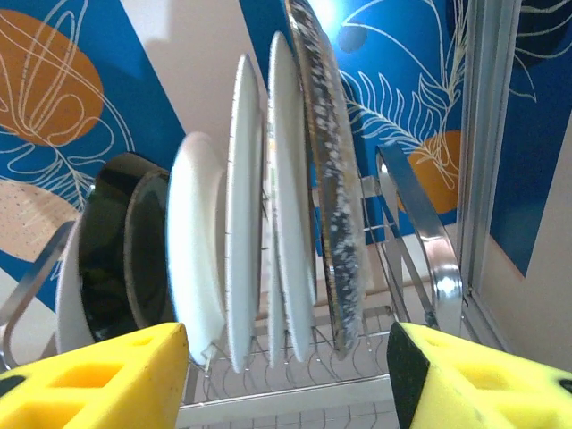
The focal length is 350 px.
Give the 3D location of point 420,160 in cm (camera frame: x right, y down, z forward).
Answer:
(20.7, -8.2, 53.3)

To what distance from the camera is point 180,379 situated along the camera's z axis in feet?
0.291

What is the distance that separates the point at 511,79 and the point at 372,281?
41.8cm

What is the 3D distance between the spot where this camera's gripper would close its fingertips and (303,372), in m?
0.543

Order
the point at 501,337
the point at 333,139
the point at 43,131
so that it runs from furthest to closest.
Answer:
the point at 501,337 → the point at 43,131 → the point at 333,139

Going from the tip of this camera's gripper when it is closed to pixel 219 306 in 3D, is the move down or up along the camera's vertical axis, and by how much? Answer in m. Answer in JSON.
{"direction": "down", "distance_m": 0.032}

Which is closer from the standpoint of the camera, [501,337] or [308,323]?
[308,323]

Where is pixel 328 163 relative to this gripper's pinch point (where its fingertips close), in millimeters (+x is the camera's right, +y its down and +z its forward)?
(18, -56, 57)

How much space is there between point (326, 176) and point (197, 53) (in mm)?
341

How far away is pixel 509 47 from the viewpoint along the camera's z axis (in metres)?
0.401

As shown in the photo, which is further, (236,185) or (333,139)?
(236,185)

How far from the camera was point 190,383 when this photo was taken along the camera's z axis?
1.991 feet

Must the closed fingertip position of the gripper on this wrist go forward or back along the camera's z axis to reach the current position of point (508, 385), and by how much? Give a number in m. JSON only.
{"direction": "back", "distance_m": 0.027}

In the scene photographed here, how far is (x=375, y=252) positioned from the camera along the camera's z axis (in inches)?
25.67

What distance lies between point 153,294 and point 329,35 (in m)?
0.346

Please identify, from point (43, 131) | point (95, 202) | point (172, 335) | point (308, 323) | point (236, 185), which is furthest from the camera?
point (43, 131)

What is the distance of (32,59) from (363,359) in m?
0.620

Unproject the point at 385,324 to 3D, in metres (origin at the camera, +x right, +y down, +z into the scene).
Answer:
(0.176, 0.192, 0.609)

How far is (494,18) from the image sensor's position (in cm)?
38.9

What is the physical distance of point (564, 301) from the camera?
0.431 m

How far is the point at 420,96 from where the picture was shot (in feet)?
1.539

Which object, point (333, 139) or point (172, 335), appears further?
point (333, 139)

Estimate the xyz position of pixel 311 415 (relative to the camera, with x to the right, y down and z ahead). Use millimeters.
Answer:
(42, 306, 533)

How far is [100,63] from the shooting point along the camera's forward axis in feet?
1.365

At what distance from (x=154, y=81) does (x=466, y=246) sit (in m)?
0.568

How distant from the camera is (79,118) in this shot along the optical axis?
17.94 inches

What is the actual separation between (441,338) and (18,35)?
0.512m
